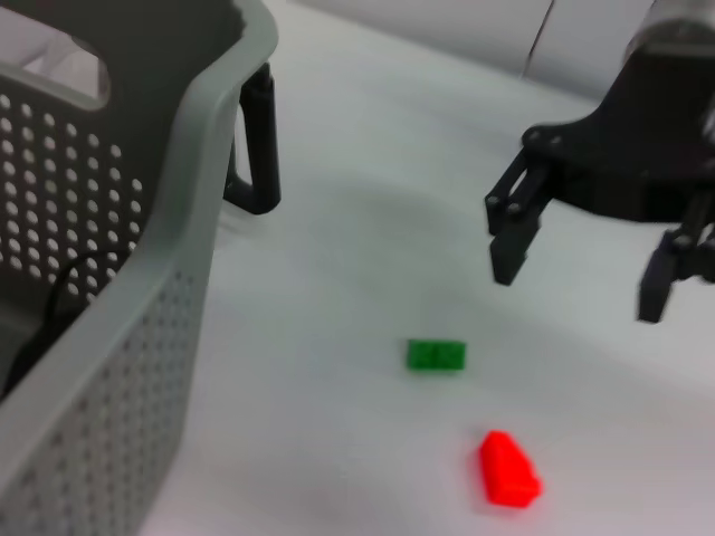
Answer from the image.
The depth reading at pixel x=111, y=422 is 194 mm.
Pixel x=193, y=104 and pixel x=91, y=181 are 133 mm apart.
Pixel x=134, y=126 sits 258 mm from the camera.
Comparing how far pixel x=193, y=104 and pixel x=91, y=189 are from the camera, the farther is pixel x=91, y=189.
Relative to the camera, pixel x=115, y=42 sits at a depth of 240 mm.
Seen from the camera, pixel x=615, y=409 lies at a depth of 397 mm.
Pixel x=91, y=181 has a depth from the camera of 278 mm.
